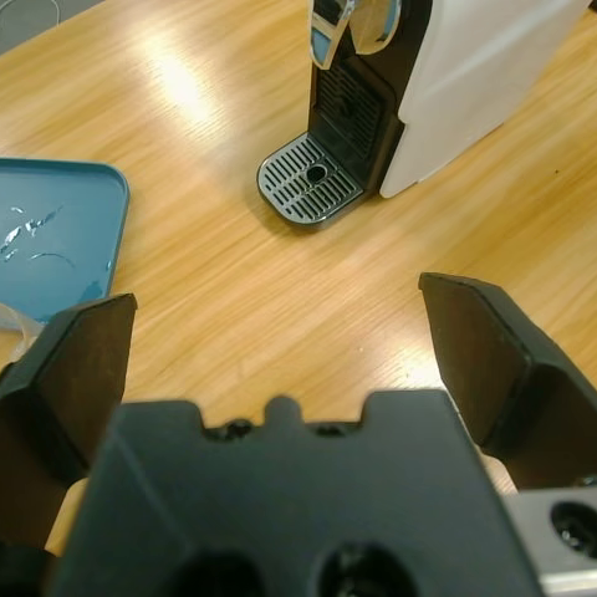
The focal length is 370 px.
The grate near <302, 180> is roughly 8.2 centimeters across.
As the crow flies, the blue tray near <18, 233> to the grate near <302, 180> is 27.5 centimeters.
